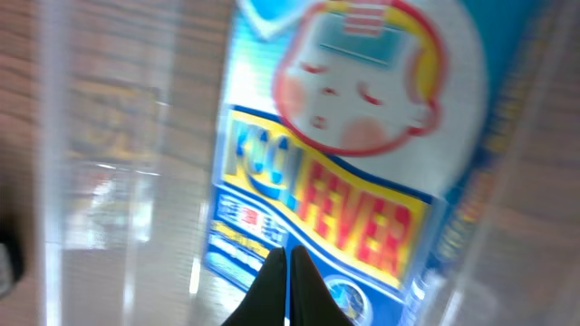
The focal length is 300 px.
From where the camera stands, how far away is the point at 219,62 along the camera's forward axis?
0.520ft

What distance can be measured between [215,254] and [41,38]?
16.0 centimetres

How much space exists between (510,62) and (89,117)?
232 mm

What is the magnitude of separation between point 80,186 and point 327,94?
16.4 cm

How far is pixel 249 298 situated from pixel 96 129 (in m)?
0.162

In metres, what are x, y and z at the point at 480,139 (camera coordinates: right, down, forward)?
(0.102, -0.012, 0.154)

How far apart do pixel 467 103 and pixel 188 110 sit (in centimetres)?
14.9

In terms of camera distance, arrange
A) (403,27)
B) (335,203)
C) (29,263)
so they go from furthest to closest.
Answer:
(29,263) > (335,203) > (403,27)

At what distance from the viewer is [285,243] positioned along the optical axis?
0.559 ft

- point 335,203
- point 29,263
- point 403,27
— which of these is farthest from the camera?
point 29,263

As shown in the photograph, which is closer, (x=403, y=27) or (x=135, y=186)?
(x=403, y=27)

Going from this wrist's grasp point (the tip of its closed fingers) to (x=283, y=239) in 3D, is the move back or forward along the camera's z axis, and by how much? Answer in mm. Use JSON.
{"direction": "forward", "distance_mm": 75}

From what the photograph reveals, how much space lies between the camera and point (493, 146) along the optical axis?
155mm

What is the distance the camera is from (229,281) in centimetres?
18.8

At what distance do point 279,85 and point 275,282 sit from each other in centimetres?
11.0

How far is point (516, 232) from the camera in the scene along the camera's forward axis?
165 mm

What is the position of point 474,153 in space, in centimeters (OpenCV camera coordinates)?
(10.0, -0.4, 15.6)

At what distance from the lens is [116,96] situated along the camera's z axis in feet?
0.554

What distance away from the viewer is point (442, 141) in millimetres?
153

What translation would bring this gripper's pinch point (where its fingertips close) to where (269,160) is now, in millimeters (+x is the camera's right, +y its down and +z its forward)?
(-10, -35, 69)

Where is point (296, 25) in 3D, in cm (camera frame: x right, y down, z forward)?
(0.5, -6.8, 14.8)

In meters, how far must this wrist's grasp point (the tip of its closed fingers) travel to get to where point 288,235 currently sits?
0.075

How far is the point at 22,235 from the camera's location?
19.8 centimetres

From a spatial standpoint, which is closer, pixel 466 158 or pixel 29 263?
pixel 466 158

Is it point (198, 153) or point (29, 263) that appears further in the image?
point (29, 263)

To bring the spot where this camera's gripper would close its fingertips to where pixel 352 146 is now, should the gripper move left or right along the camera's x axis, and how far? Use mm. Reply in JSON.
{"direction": "right", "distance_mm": 34}

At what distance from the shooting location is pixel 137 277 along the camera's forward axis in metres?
0.197
